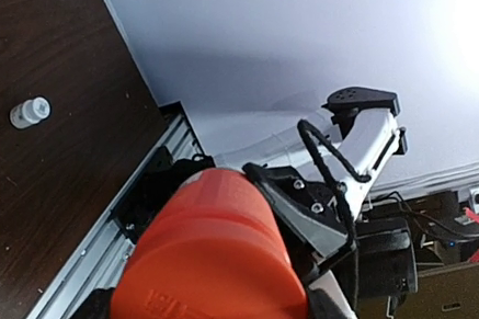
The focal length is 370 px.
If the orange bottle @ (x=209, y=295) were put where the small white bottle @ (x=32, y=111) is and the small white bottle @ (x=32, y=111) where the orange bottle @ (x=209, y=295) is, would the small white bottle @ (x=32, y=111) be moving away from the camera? no
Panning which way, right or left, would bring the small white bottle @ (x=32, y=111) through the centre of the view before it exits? left
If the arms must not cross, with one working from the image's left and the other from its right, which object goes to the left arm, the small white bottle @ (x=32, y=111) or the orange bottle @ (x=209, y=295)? the small white bottle
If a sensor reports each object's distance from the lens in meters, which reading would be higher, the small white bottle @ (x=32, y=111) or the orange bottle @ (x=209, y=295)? the small white bottle
